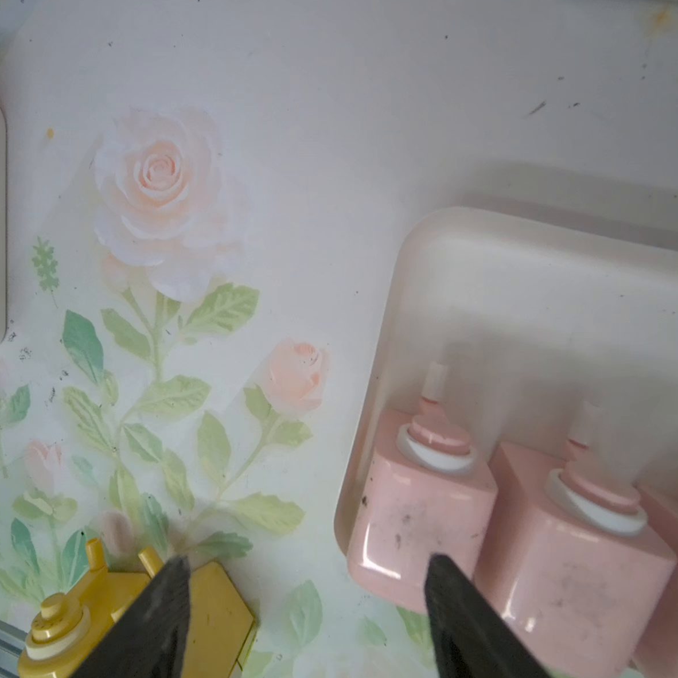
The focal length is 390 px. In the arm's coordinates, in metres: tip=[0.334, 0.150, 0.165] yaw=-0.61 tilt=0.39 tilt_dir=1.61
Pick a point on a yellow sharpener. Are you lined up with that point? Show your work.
Yellow sharpener: at (78, 615)
Going straight down, the gripper lands at: (362, 418)
Gap right in the picture ≈ -0.177 m
Gap up in the picture ≈ -0.133 m
Picture right, in the arm's axes = (cos(yaw), sin(yaw)) = (cos(-0.61), sin(-0.61)) = (0.820, -0.573)
Picture up, in the arm's axes = (-sin(yaw), cos(yaw)) = (0.573, 0.820)
Move = gap right · picture right + gap up · picture up = -0.177 · (0.820, -0.573) + (-0.133) · (0.573, 0.820) = (-0.221, -0.008) m
Target = tip + move = (0.334, 0.150) + (-0.221, -0.008) = (0.113, 0.142) m
Length of the move = √((-0.221)² + (-0.008)²) = 0.221 m
Lined up (within 0.02 m)? 0.221 ≥ 0.02, so no
